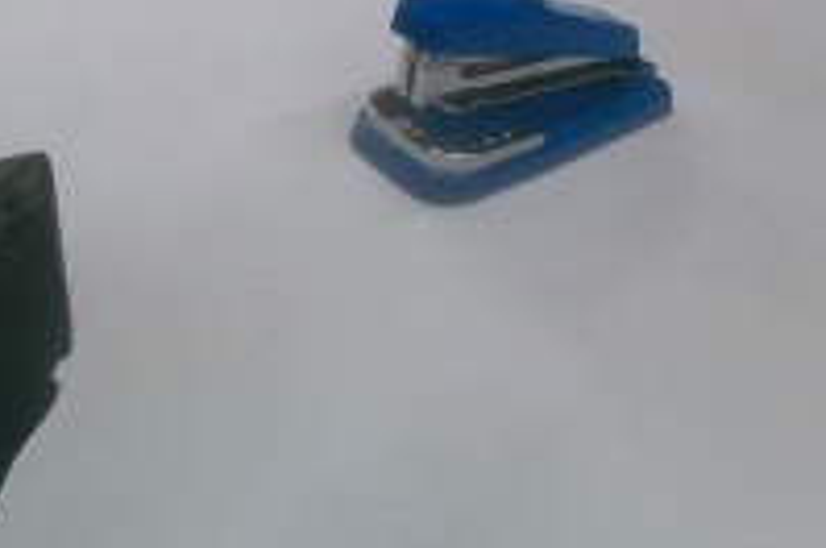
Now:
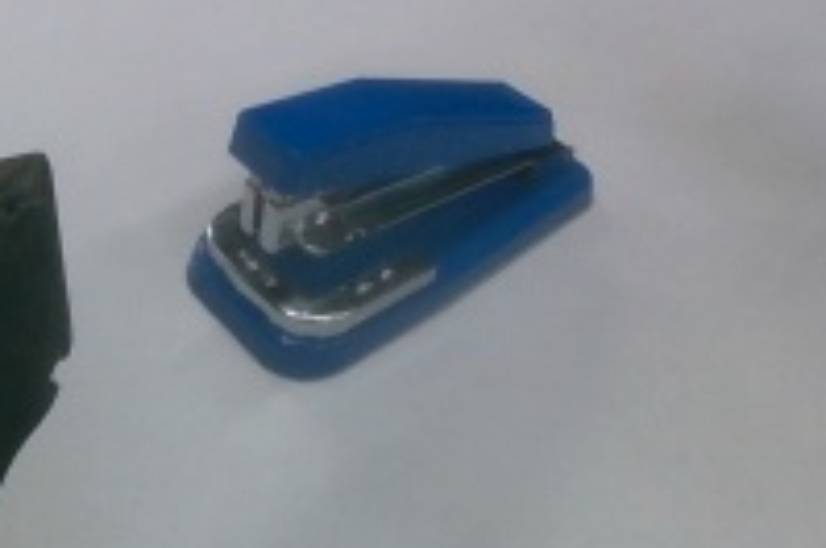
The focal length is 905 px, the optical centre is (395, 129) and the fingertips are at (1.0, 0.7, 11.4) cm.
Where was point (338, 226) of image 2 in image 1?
[468, 97]
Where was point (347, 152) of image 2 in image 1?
[482, 27]
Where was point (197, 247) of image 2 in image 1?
[357, 117]
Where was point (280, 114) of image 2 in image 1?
out of view
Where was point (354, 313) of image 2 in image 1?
[483, 157]
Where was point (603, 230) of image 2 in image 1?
[682, 131]
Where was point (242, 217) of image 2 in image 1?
[397, 86]
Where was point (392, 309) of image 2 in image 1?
[511, 161]
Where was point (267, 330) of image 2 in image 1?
[414, 168]
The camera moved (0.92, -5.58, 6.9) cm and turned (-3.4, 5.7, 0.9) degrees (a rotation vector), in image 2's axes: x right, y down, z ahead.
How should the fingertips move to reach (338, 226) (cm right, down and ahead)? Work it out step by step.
Same point in image 1: (468, 97)
Lens distortion: small
Corrected for the turn = (468, 97) rotated by (3.4, -5.7, -0.9) degrees = (377, 43)
Parallax in y = 43 - 226 = -183 px
Pixels from centre = 43 - 129 = -86 px
Depth = (focal length * move down - pixels from centre * move ahead) / parallax = (905 * (-5.58) - (-86) * 6.9) / (-183) = (-5049.9 - (-593.4)) / (-183) = -4456.5 / (-183) = 24.4 cm
Right of the camera = (x - centre x) * depth / focal length = (338 - 395) * 24.4 / 905 = -1.5 cm
Down from the camera = (y - centre y) * depth / focal length = (226 - 129) * 24.4 / 905 = 2.6 cm
Offset = (right, down, depth) - fingertips = (-1.5, 2.6, 24.4) - (1.0, 0.7, 11.4) = (-2.5, 1.9, 13.0) cm
Between the fingers? no
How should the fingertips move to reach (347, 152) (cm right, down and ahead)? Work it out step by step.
Same point in image 1: (482, 27)
Lens distortion: small
Corrected for the turn = (482, 27) rotated by (3.4, -5.7, -0.9) degrees = (390, -28)
Parallax in y = -28 - 152 = -180 px
Pixels from centre = -28 - 129 = -157 px
Depth = (focal length * move down - pixels from centre * move ahead) / parallax = (905 * (-5.58) - (-157) * 6.9) / (-180) = (-5049.9 - (-1083.3)) / (-180) = -3966.6 / (-180) = 22.0 cm
Right of the camera = (x - centre x) * depth / focal length = (347 - 395) * 22.0 / 905 = -1.2 cm
Down from the camera = (y - centre y) * depth / focal length = (152 - 129) * 22.0 / 905 = 0.6 cm
Offset = (right, down, depth) - fingertips = (-1.2, 0.6, 22.0) - (1.0, 0.7, 11.4) = (-2.2, -0.1, 10.6) cm
Between the fingers? no
